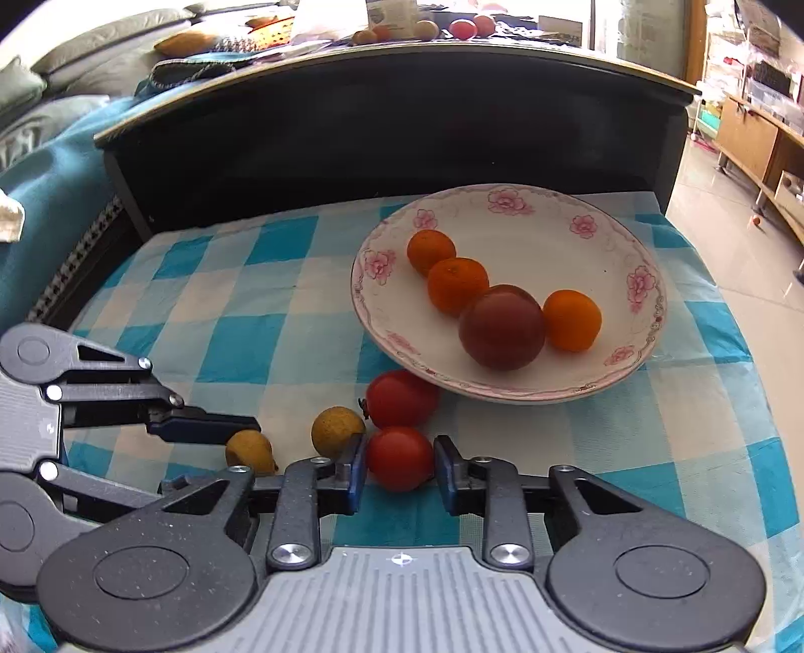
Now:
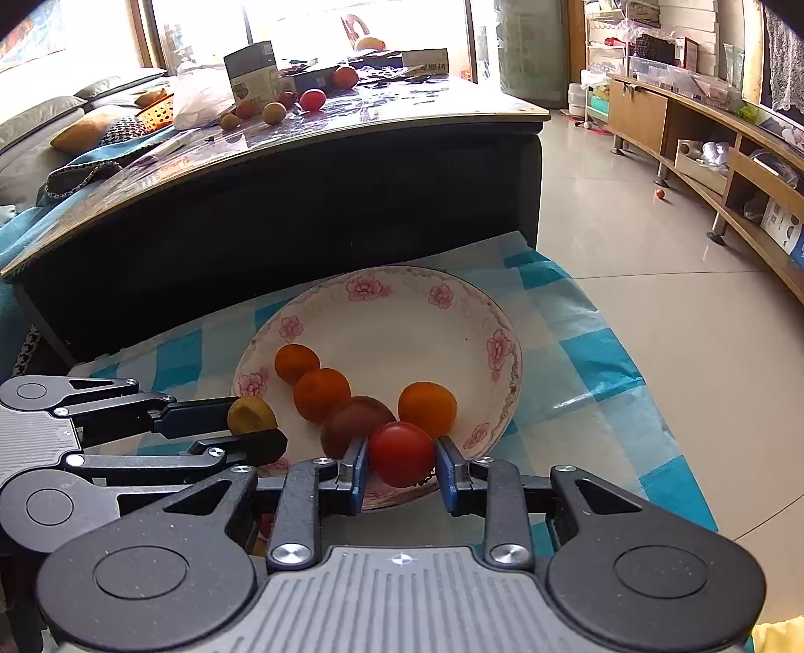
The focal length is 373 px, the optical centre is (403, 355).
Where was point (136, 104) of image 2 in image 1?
[247, 25]
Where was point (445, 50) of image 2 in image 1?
[580, 24]
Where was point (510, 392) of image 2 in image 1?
[656, 321]
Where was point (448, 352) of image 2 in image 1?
[586, 279]
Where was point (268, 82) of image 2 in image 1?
[407, 12]
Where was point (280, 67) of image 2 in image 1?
[418, 2]
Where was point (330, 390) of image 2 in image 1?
[472, 277]
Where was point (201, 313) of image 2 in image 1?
[314, 202]
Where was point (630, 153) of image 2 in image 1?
[732, 174]
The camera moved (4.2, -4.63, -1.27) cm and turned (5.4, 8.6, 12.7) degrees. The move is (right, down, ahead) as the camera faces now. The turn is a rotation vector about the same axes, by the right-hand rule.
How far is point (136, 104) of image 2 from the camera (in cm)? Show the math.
In image 1: (247, 25)
Lens distortion: too large to triangulate
Depth by eye ~ 107.9 cm
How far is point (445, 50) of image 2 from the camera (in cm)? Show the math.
In image 1: (580, 24)
Lens distortion: too large to triangulate
Depth by eye ~ 53.4 cm
